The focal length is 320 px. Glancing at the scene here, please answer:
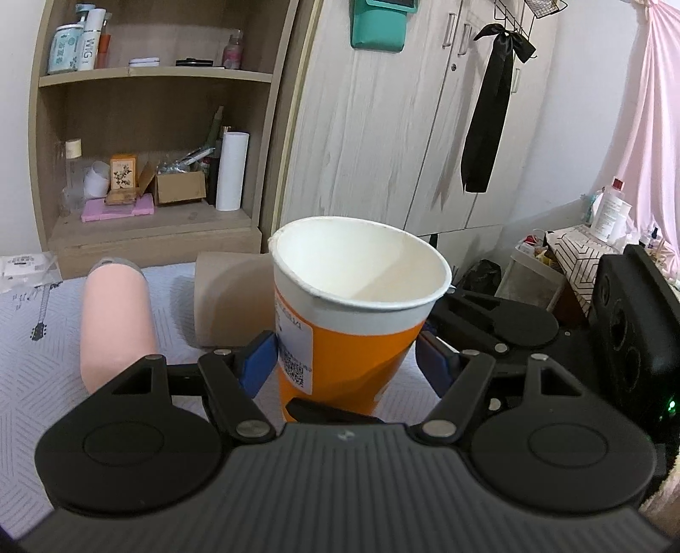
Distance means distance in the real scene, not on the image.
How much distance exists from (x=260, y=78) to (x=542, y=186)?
122.1cm

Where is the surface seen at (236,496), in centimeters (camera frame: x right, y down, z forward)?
(-1.8, 3.9, 4.0)

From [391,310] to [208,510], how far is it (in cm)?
8.8

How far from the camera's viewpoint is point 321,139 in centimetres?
59.4

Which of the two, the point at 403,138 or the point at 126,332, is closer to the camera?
the point at 126,332

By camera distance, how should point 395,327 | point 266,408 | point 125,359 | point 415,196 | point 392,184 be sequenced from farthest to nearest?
point 415,196 > point 392,184 > point 266,408 > point 125,359 > point 395,327

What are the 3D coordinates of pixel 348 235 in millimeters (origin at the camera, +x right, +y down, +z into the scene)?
(2, -15, 172)

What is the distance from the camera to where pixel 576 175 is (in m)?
1.022

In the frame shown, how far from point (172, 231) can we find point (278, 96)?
1.112 ft

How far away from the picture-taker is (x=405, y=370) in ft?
0.879

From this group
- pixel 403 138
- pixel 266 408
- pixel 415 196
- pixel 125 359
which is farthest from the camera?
pixel 415 196

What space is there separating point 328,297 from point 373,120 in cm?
62.0

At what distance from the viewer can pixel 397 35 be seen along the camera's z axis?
518 millimetres

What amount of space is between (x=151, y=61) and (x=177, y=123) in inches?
9.39

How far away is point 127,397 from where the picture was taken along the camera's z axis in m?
0.060

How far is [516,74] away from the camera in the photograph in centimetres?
84.3

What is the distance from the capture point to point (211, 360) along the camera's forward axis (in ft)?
0.295

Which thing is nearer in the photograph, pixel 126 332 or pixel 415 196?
pixel 126 332

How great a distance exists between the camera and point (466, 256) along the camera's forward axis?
4.060 feet

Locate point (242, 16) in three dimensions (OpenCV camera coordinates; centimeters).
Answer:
(-26.6, -64.5, 61.4)

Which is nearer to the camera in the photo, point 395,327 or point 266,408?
point 395,327

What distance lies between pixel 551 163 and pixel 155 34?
4.886 feet

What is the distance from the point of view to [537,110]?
1060 millimetres
